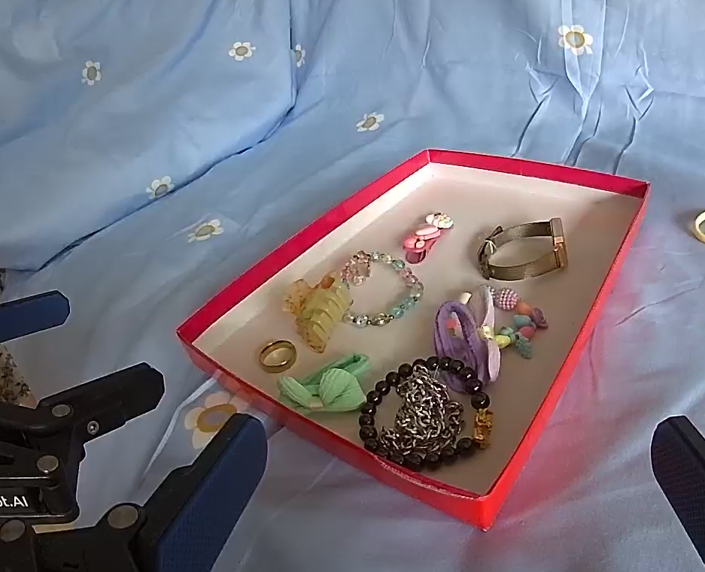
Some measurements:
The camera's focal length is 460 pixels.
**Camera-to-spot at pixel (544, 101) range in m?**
0.508 m

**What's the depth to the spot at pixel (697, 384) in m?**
0.168 m

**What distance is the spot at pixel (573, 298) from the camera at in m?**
0.247 m

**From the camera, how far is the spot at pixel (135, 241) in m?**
0.557 m

